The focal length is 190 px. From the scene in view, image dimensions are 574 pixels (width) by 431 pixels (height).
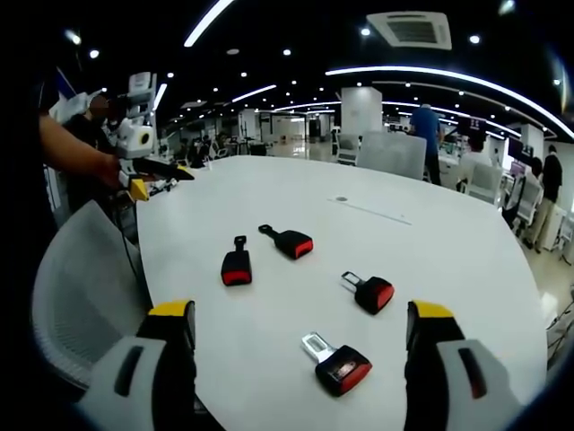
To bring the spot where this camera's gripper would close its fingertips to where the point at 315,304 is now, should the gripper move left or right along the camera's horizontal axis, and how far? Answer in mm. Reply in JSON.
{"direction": "right", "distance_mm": 26}

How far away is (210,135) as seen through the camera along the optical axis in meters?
5.663

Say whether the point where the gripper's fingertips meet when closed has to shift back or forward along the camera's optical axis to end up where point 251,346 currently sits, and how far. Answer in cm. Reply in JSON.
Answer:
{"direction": "forward", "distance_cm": 7.1}

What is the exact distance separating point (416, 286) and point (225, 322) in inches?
12.25

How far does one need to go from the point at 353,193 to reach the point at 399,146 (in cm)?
64.1

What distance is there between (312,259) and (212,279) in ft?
0.627

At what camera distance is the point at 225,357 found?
17.6cm

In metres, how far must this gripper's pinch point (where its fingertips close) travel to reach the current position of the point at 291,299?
0.154

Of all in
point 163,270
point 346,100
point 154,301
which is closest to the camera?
point 154,301

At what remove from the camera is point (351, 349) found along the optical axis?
0.539 ft

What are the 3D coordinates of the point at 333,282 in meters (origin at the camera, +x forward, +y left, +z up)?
(0.296, -0.064, -0.102)

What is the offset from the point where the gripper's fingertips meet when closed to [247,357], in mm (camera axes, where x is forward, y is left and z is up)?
(55, 60, -105)

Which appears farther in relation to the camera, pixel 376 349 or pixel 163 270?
pixel 163 270

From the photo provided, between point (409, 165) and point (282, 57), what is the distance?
14.365 feet

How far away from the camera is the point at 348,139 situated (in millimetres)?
2907

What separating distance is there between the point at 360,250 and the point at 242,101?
7195 millimetres

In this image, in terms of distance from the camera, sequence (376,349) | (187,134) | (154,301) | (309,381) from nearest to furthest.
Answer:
(309,381) < (376,349) < (154,301) < (187,134)

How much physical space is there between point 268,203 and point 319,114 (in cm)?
629.7

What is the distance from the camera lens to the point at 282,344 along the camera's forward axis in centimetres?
20.0

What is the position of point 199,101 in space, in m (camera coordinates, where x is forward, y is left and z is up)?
(5.074, 3.321, 4.141)

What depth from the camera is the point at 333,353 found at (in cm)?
16.7

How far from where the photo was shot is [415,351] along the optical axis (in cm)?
6.3

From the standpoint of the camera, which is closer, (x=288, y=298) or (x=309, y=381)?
(x=309, y=381)

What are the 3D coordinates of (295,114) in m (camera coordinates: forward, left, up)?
(5.885, -0.039, 3.685)

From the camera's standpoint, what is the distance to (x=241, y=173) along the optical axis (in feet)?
3.447

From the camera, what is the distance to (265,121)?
5.919 m

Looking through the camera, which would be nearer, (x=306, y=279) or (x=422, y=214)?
(x=306, y=279)
